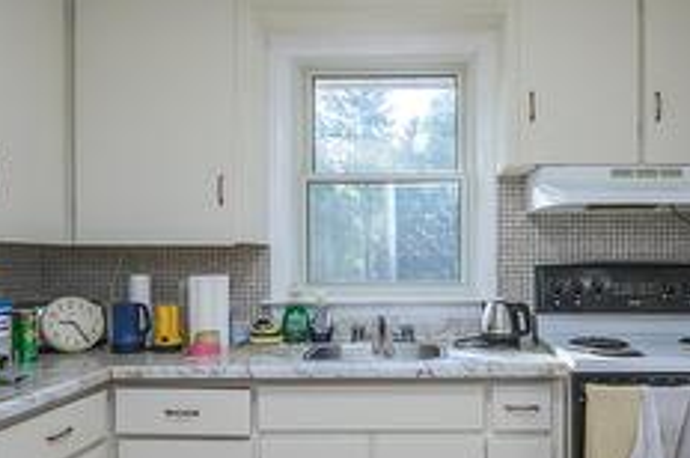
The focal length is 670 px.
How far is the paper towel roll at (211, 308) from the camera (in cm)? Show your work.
Opposite edges: (221, 274), (222, 351)
Actual size: about 29.0 cm
Size in pixels = sqrt((222 - 221)^2 + (351 - 274)^2) = 77 px
Depth = focal length * actual size / size in pixels = 670 * 29.0 / 77 = 252.3 cm
